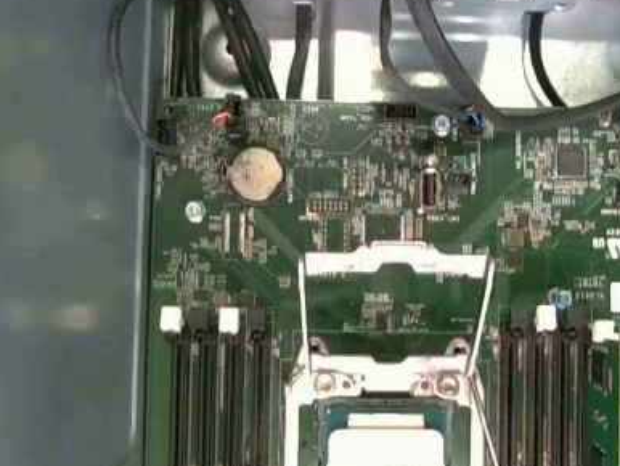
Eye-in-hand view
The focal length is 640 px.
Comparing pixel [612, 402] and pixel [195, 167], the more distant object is pixel [195, 167].
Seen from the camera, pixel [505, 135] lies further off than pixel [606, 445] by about 3.2 cm.
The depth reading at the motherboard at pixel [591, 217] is 24.1 cm.
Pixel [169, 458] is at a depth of 24.3 cm.
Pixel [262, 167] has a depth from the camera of 24.4 cm.
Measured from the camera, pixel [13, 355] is 15.8 cm away.
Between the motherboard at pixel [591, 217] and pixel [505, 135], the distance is 4.7 cm.
